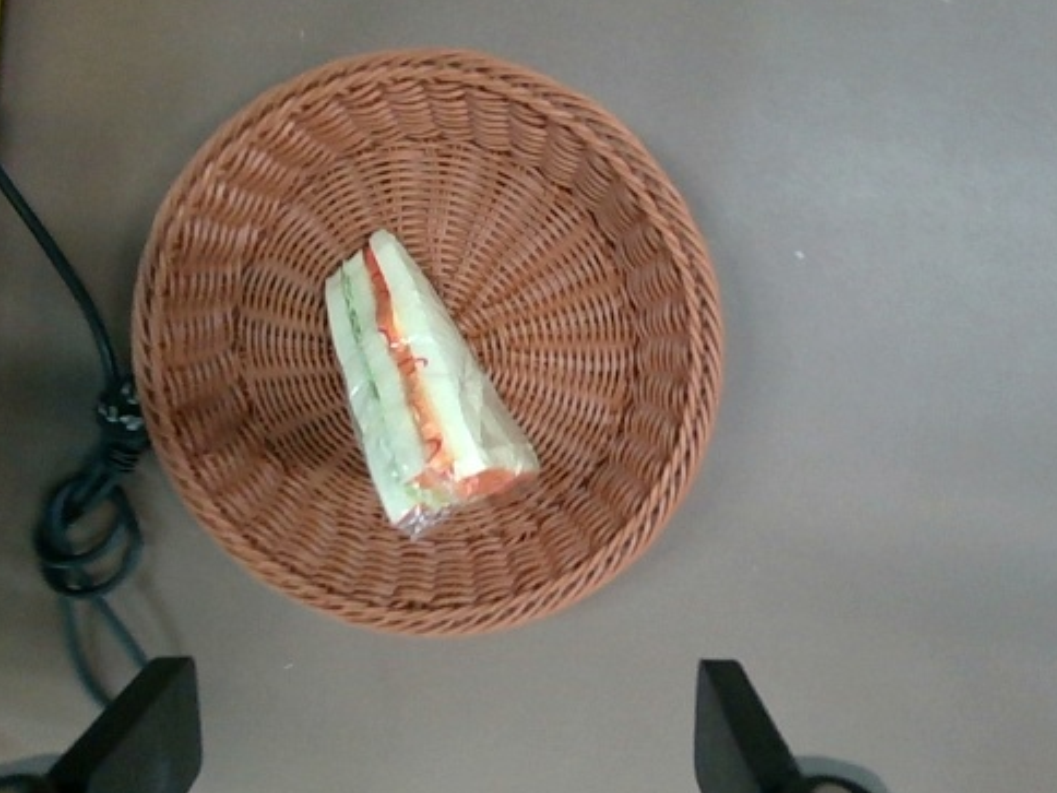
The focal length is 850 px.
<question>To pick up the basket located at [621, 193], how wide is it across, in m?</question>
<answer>0.289m</answer>
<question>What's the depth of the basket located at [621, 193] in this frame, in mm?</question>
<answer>401mm</answer>
